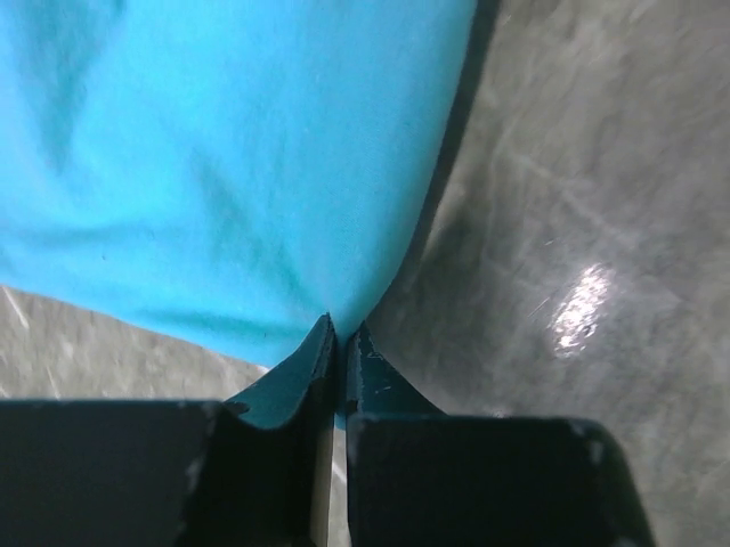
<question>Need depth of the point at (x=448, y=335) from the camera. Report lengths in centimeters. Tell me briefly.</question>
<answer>Depth: 15.5 centimetres.</answer>
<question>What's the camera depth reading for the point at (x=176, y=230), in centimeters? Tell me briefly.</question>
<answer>Maybe 16.7 centimetres.</answer>
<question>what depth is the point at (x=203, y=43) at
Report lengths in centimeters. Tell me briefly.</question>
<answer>Maybe 15.0 centimetres.</answer>
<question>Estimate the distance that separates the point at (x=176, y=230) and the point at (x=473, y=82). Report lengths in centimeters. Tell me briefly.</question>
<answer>About 11.7 centimetres apart.</answer>
